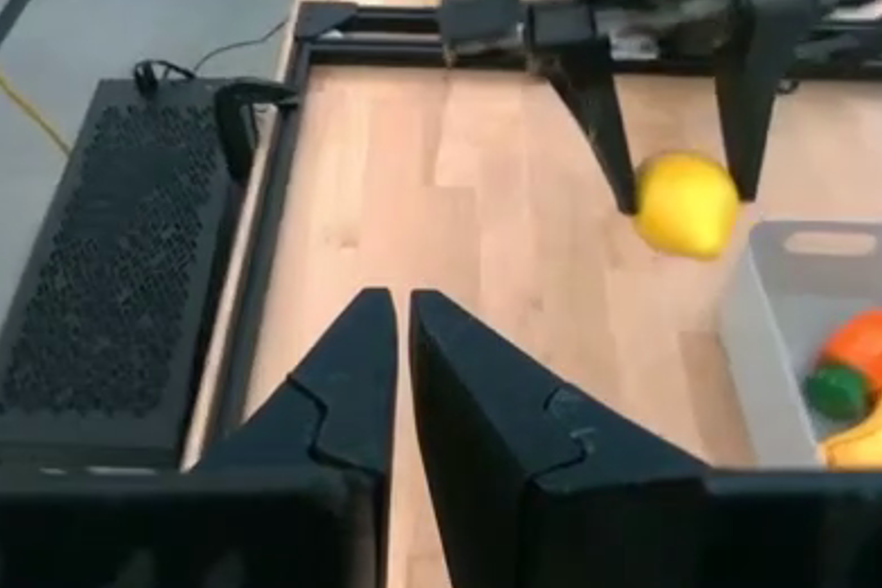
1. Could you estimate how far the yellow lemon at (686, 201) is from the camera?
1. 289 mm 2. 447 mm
1
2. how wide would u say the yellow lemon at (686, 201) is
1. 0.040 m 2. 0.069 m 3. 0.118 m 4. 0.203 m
1
